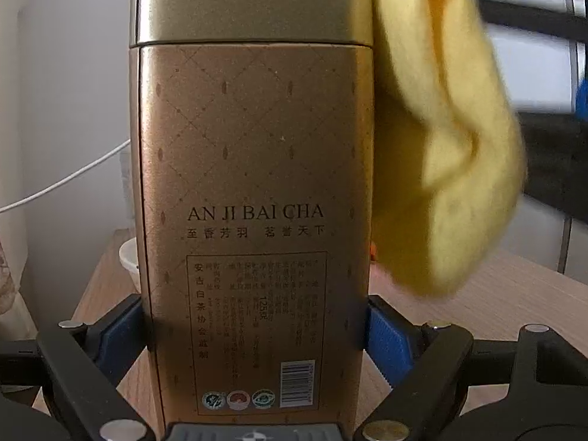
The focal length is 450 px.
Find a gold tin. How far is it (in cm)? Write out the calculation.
Location: (252, 46)
Opposite edges: (134, 189), (371, 189)
Apparent span = 371 - 134 = 237 px
True span: about 6.0 cm
Depth = focal length * true span / apparent span = 450 * 6.0 / 237 = 11.4 cm
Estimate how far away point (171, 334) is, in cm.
11.3
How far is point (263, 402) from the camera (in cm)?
11.8
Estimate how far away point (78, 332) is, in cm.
9.7
